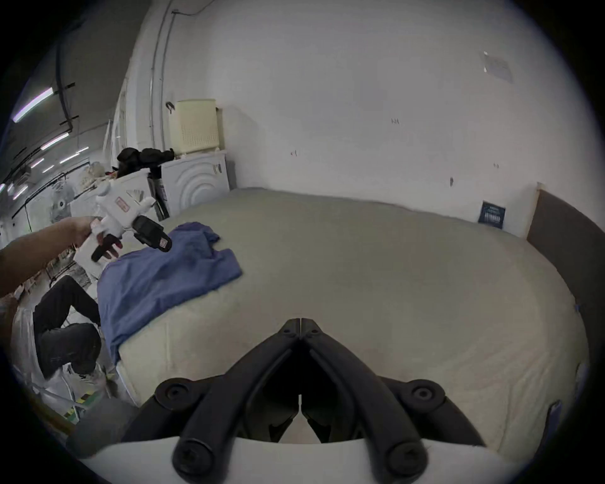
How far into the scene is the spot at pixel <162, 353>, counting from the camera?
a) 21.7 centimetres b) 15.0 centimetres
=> a
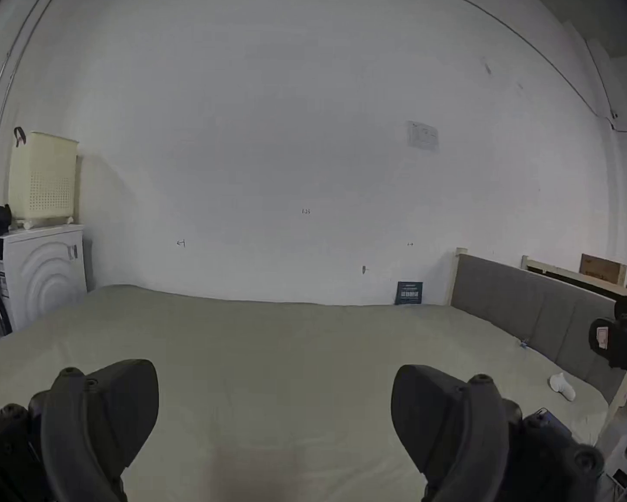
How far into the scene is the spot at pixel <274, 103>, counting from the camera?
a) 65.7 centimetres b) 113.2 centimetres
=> b
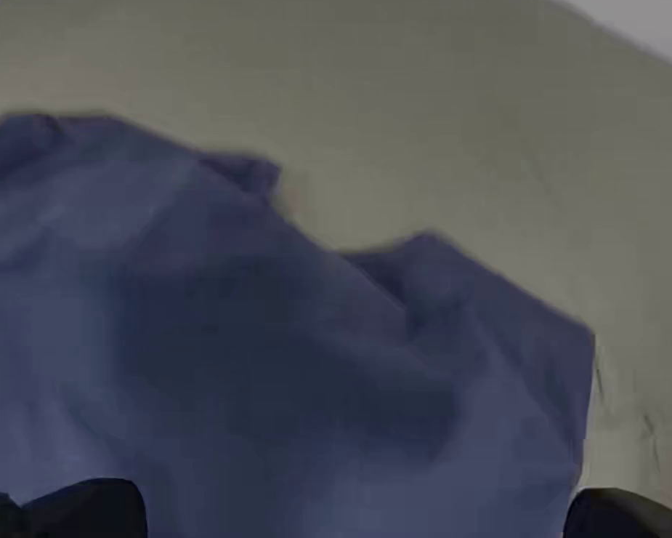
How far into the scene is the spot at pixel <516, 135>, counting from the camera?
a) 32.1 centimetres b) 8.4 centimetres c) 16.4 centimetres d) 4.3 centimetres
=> a
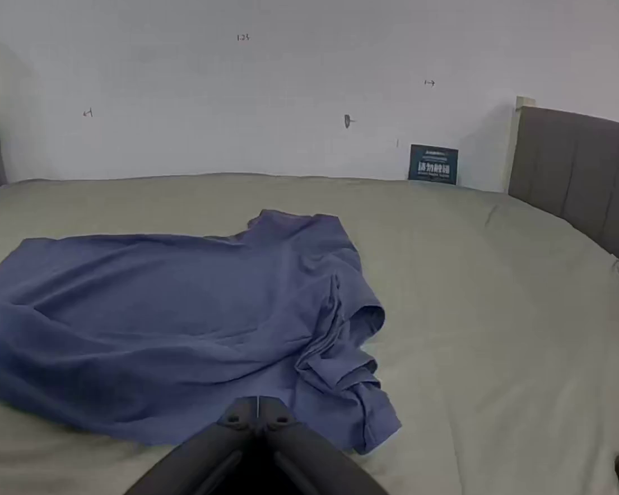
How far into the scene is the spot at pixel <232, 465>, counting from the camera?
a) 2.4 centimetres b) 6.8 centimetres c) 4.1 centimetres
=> b
